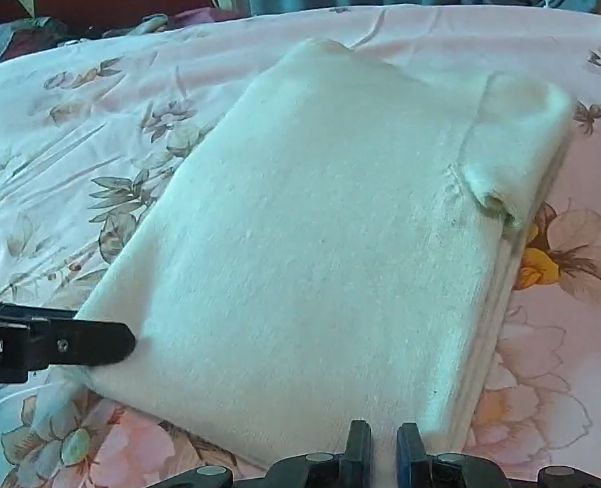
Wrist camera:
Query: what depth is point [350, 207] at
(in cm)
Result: 20.8 centimetres
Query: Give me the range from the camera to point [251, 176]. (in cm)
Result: 24.8 centimetres
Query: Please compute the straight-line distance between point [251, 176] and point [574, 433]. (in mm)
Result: 188 millimetres
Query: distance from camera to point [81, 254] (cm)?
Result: 28.1 centimetres
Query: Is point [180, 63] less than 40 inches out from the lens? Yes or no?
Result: yes
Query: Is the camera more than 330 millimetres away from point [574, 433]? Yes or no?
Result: no
